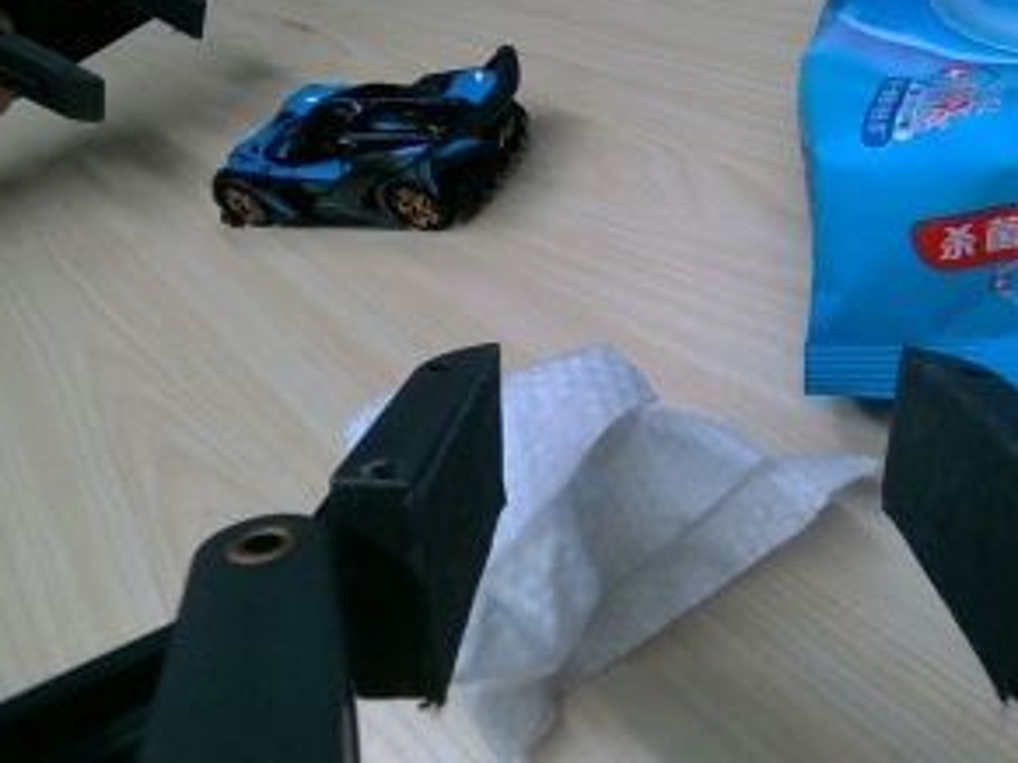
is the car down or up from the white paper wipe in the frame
Up
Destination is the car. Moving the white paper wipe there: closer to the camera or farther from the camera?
Farther
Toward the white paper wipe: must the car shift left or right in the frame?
Right
